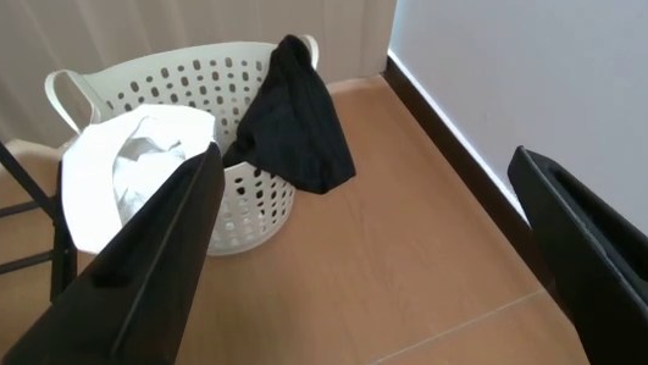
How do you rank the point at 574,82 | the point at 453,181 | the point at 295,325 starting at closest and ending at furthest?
the point at 574,82
the point at 295,325
the point at 453,181

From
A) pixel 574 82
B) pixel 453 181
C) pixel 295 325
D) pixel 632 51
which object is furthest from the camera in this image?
pixel 453 181

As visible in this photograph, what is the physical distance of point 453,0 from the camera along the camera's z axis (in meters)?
0.90

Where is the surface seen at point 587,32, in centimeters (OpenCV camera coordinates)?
(42.7, -24.3, 62.0)

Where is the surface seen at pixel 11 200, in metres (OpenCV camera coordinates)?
(-0.766, 0.045, 1.002)

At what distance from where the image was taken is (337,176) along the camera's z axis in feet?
2.26

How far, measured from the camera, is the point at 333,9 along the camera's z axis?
1.06 m

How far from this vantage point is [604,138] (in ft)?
2.11

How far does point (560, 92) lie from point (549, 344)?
0.50m

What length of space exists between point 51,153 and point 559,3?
1.22 metres

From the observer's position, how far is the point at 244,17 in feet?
3.30

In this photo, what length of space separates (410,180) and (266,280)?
0.46 meters

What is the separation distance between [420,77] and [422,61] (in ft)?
0.16

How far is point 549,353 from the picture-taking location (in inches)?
30.50

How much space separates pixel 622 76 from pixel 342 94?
802 millimetres

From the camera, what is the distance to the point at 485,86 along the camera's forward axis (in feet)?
2.90

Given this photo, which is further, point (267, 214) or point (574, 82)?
point (267, 214)

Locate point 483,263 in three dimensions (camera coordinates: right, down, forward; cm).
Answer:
(37.0, 18.5, 90.1)

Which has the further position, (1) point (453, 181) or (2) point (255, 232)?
(1) point (453, 181)

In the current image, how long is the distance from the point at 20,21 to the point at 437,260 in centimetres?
105.4

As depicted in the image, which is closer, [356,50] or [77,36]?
[77,36]

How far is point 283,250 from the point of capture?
917 millimetres

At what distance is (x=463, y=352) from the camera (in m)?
0.78
